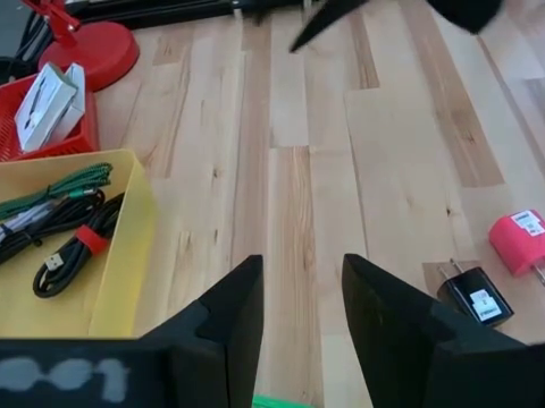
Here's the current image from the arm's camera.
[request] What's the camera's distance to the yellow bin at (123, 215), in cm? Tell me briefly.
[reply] The yellow bin at (123, 215) sits about 30.8 centimetres away.
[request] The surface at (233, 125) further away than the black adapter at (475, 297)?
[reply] Yes
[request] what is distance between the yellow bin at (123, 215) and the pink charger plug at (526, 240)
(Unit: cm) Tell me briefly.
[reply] It's about 31.7 centimetres.
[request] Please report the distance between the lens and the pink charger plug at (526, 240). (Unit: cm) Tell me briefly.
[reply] That's 27.2 centimetres.
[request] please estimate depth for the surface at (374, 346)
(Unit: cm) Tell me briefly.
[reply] Maybe 8.0 centimetres.
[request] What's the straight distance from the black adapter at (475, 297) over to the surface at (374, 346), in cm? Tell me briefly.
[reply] They're about 21.5 centimetres apart.
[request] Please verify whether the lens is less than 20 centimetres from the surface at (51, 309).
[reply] No
